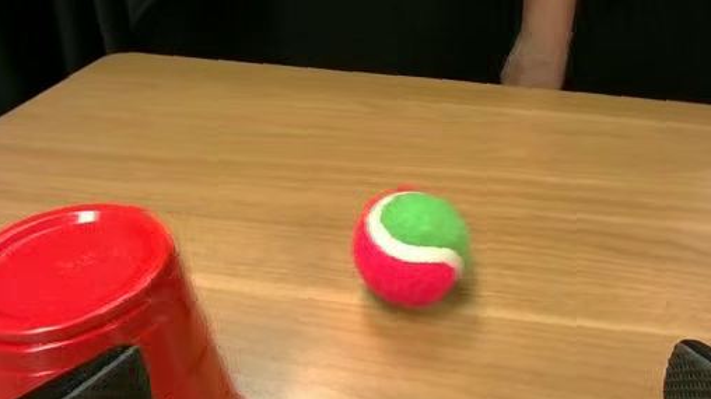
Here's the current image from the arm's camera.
If the gripper picked up the red cup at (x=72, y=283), would it bring it closer to the camera or farther from the camera to place it at the ball?
Farther.
Is the ball narrow enough to fit between gripper fingers that open to 0.038 meters? Return a boolean.
False
The ball doesn't move. Which way, right or left, does the red cup need to travel in the image to reach it?
Right.
